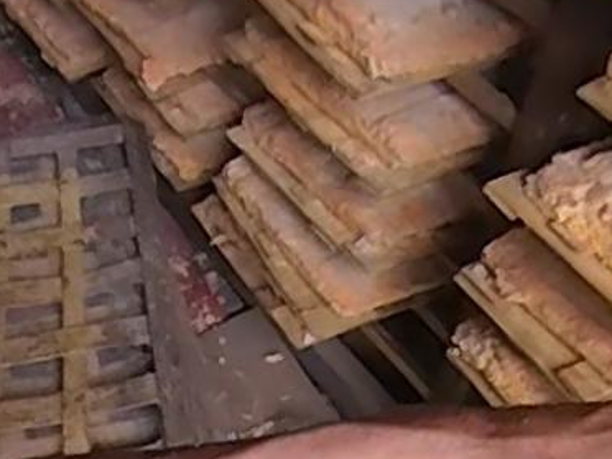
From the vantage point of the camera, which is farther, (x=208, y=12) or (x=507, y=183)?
(x=208, y=12)

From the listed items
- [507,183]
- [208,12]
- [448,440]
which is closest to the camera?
[448,440]

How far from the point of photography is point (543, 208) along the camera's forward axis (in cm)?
56.8

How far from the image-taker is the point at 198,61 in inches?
36.68

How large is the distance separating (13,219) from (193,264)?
0.819ft

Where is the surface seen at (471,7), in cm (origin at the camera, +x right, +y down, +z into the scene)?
(11.0, -15.0, 68.3)

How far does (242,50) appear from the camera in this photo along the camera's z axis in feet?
2.63

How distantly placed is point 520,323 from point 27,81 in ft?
3.05

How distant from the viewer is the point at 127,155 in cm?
99.8

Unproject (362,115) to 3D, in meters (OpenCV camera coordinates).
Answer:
(0.040, -0.083, 0.722)

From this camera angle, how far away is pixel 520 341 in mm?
625

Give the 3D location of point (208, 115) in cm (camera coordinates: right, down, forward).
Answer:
(-10.1, -11.5, 97.0)

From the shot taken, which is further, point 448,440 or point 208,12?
point 208,12

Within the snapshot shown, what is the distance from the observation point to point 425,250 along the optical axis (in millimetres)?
794

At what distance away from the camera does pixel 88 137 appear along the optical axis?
102.0 centimetres

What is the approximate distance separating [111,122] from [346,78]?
1.531 ft

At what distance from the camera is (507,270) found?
0.64 meters

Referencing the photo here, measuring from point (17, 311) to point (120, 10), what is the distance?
32.4cm

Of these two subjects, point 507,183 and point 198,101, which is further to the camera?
point 198,101

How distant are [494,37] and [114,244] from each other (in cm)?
41.7

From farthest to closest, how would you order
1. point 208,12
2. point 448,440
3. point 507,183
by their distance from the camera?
point 208,12 > point 507,183 > point 448,440

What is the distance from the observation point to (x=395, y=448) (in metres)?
0.35

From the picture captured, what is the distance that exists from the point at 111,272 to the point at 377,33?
1.218ft
